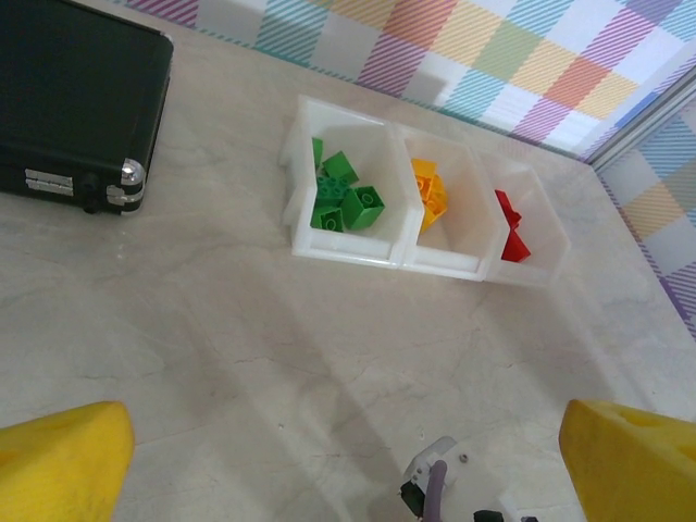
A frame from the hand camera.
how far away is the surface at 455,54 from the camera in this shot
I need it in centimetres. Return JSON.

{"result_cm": 70.3}

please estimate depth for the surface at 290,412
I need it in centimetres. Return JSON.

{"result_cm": 35.6}

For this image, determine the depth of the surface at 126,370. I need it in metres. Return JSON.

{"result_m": 0.320}

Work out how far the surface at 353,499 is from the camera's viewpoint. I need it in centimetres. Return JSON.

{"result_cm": 33.9}

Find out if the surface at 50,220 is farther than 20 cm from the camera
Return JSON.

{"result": true}

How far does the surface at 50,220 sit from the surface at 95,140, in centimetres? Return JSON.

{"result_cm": 8.0}

